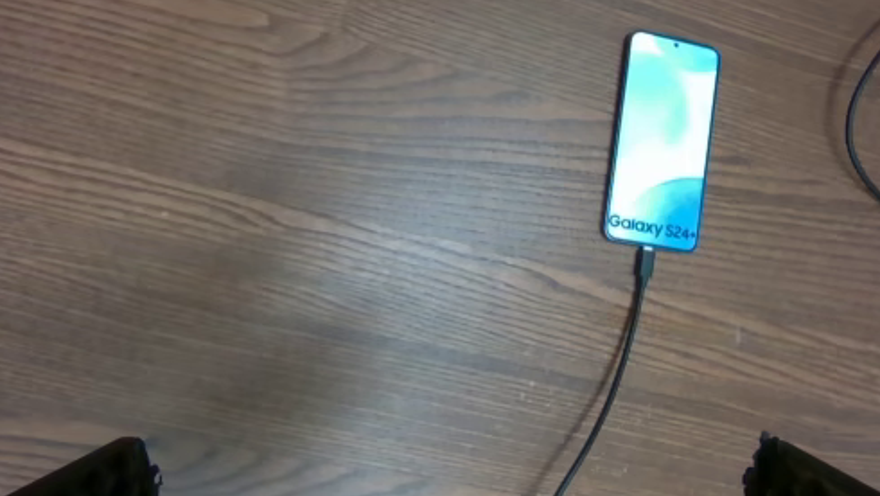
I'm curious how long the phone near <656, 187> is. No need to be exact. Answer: approximately 16 cm
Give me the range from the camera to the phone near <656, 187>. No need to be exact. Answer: approximately 43 cm
